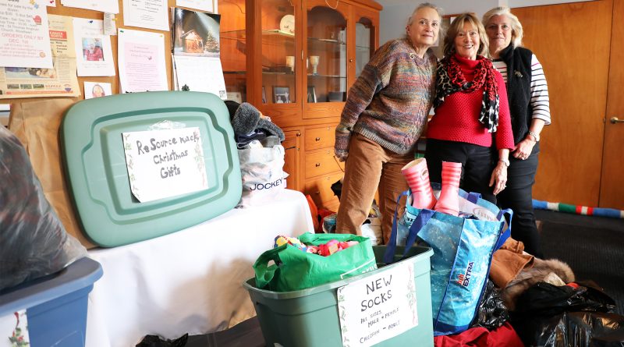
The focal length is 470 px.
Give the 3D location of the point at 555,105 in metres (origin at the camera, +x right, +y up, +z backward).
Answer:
(2.07, 0.58, -3.99)

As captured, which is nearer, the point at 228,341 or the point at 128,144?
the point at 128,144

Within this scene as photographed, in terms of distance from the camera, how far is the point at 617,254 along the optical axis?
113 inches

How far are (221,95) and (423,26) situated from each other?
0.89 meters

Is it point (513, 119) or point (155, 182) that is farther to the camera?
point (513, 119)

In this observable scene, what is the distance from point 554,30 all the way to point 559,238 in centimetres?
179

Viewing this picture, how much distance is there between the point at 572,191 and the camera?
4.06 metres

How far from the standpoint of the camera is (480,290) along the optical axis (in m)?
1.40

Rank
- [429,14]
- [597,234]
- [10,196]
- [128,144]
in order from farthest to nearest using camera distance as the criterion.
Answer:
[597,234], [429,14], [128,144], [10,196]

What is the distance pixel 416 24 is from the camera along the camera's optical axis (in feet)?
6.43

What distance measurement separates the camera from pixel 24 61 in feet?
4.16

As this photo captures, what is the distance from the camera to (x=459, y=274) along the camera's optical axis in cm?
132

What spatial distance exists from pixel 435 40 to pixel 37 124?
5.25 ft

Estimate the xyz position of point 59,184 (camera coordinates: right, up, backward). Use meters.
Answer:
(-0.45, -0.02, -0.83)

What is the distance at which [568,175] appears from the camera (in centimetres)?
406

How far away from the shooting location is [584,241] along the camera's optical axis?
3.13 metres

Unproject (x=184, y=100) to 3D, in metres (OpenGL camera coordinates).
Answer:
(-0.27, 0.16, -1.01)

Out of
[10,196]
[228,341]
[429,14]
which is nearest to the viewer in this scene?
[10,196]

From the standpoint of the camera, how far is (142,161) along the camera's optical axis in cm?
92

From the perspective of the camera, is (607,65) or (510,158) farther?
(607,65)

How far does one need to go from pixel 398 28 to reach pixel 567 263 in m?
2.67

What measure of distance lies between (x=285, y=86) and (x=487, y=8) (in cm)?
215

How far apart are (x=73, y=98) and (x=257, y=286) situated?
32.8 inches
